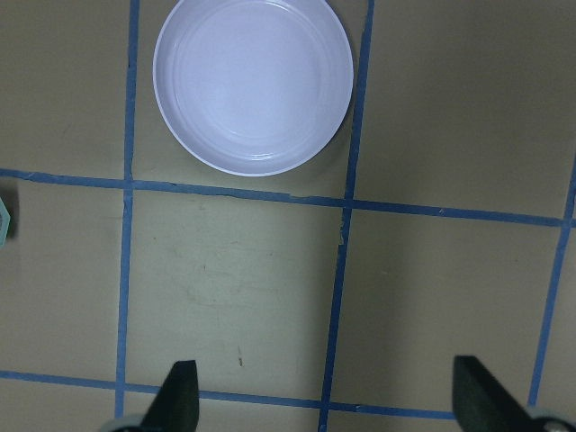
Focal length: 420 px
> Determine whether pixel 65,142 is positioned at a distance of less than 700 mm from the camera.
Yes
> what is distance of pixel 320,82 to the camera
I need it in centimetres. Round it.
44
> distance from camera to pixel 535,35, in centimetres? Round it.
43
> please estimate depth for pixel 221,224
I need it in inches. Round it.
18
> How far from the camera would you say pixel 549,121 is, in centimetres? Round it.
45
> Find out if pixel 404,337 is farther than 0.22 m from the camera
Yes
